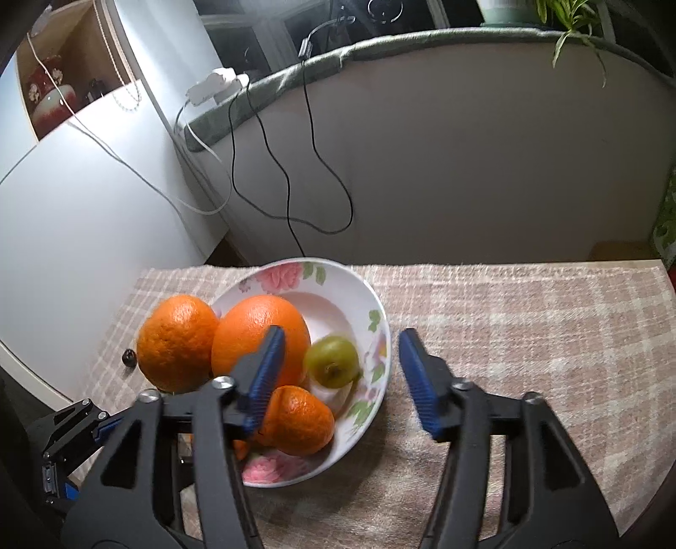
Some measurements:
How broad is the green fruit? ~0.028 meters
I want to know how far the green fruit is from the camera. ~0.132 meters
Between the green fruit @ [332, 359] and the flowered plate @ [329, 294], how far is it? ~0.071 meters
